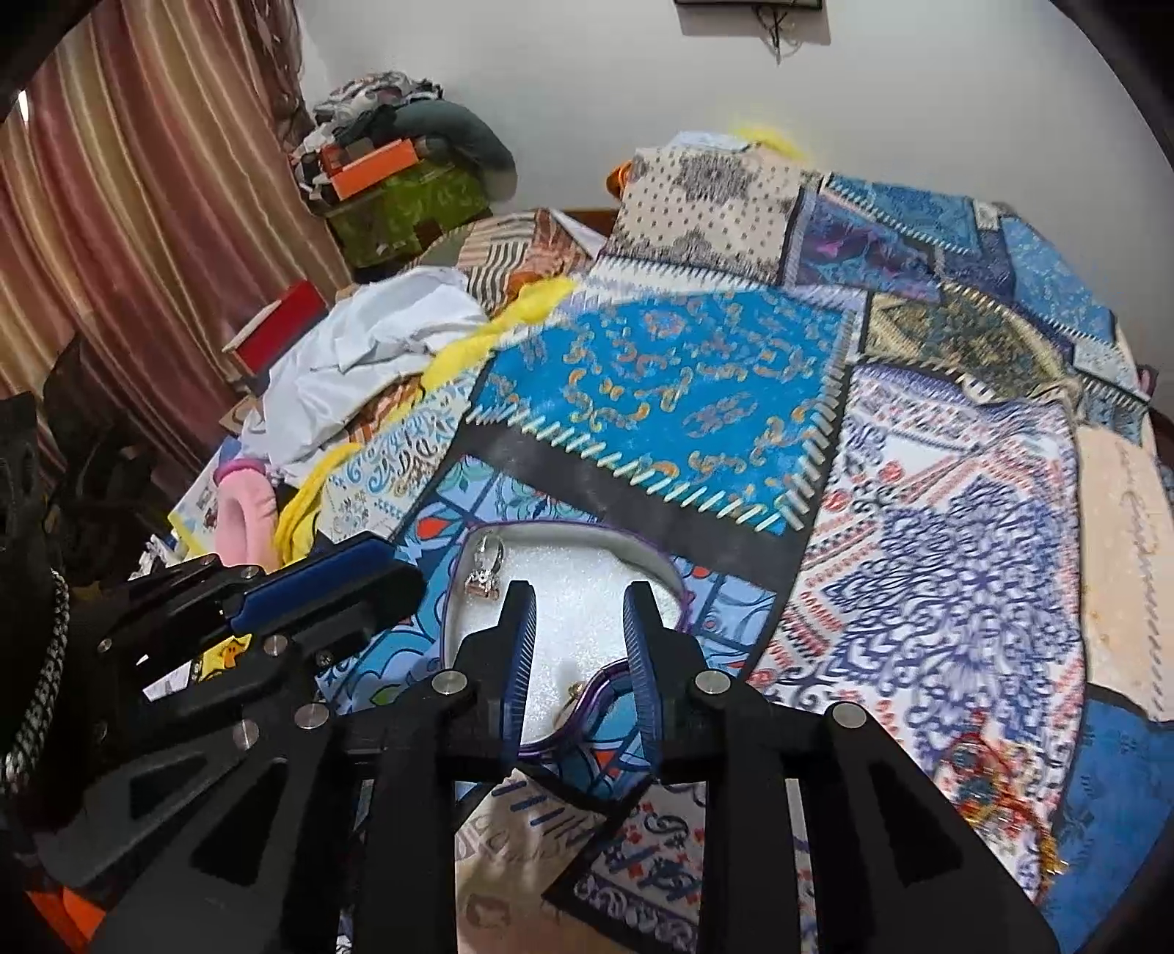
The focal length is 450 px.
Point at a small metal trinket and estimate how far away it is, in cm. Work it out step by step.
Location: (483, 581)
Endpoints: (481, 598), (488, 533)
Span in pixels = √((488 - 481)² + (598 - 533)²) = 65 px
True span ≈ 2.8 cm
Depth = focal length × true span / span in pixels = 450 × 2.8 / 65 = 19.4 cm
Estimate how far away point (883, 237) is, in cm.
41.1
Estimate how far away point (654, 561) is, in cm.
17.6
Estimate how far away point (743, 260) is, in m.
0.428
